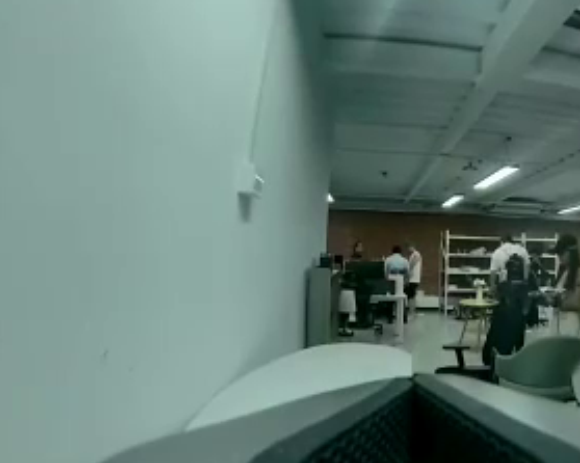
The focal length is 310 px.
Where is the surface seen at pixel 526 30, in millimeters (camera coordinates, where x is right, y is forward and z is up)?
(1122, 1108, 1072)

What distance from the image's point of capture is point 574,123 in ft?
7.255

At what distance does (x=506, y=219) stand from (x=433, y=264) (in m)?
1.473

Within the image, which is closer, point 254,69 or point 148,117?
point 148,117

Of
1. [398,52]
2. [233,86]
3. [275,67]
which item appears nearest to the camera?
[233,86]

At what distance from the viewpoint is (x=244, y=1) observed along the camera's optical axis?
73.1 centimetres

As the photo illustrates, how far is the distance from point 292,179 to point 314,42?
0.841 meters

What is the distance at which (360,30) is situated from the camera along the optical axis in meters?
1.775

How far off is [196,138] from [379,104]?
8.396 feet

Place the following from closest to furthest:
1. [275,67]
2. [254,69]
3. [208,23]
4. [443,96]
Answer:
[208,23] → [254,69] → [275,67] → [443,96]

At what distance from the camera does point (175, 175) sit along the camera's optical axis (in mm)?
594

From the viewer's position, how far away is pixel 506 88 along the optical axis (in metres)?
1.687

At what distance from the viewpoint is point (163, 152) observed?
1.808 feet

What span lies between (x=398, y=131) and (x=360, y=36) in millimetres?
1629

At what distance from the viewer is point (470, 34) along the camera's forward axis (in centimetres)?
153.7

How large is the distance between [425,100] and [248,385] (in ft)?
8.675

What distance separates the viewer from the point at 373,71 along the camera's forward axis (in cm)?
190.5

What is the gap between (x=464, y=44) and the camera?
1.659 metres

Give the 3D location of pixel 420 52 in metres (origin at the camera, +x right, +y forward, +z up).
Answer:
(0.807, 1.808, 1.231)

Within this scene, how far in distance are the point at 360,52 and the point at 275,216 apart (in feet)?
4.647

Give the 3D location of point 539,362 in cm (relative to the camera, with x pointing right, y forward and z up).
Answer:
(107.7, 105.7, -63.4)

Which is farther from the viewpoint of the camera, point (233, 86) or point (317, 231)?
point (317, 231)

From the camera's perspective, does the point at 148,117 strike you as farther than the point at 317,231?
No
